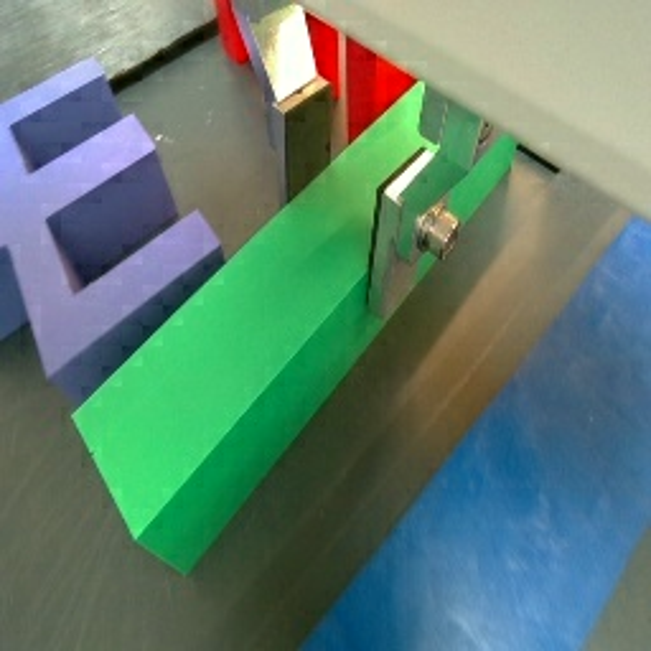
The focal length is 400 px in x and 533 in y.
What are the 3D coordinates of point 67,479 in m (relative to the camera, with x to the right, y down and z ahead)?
(-0.092, 0.041, 0.144)

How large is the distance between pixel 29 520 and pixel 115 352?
5.3 cm

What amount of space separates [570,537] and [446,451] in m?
0.051

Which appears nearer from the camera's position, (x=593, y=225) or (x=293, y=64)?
(x=293, y=64)

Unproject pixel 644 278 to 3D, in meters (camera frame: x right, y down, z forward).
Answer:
(0.097, -0.011, 0.117)

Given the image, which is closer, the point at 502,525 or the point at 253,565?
the point at 502,525

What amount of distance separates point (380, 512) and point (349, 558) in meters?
0.015

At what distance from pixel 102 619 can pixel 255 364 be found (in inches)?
2.97

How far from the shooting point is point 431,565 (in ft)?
0.287

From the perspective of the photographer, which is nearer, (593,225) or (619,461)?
(619,461)

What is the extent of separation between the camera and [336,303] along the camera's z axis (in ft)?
0.452

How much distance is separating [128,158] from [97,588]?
0.132 metres

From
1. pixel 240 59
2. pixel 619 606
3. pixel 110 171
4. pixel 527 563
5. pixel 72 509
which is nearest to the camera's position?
pixel 527 563

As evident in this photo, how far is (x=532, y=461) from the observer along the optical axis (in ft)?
0.314

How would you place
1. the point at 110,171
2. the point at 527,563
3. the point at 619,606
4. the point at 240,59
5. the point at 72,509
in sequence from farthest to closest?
the point at 240,59, the point at 110,171, the point at 72,509, the point at 619,606, the point at 527,563

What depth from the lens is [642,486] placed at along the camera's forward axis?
9.1 cm

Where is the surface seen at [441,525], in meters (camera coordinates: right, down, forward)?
(0.028, 0.034, 0.091)

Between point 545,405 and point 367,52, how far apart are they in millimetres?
122

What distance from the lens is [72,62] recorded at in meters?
0.250

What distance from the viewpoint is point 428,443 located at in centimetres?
13.9

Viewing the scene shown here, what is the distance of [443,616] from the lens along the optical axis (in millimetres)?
83

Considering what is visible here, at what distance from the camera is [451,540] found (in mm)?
90

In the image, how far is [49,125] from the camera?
21.3 centimetres
